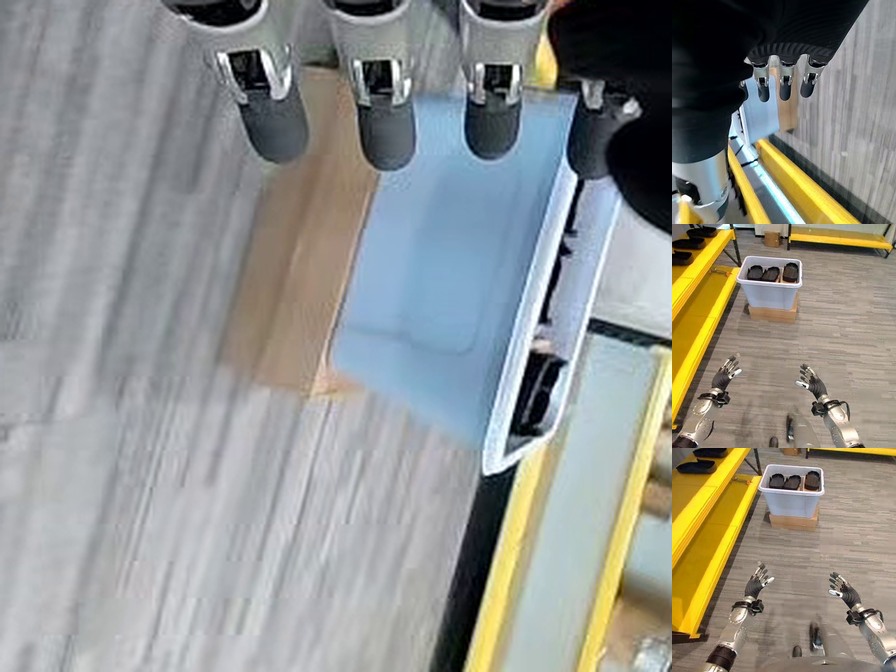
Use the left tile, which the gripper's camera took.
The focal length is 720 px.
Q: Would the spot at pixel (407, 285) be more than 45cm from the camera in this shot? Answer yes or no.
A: yes
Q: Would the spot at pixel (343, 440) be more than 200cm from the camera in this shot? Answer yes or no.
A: no
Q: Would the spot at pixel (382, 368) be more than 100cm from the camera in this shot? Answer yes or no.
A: no
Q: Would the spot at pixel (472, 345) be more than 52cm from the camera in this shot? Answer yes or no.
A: yes
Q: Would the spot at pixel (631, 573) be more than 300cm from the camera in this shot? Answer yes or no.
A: no
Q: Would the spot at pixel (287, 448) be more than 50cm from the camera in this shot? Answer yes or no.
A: yes
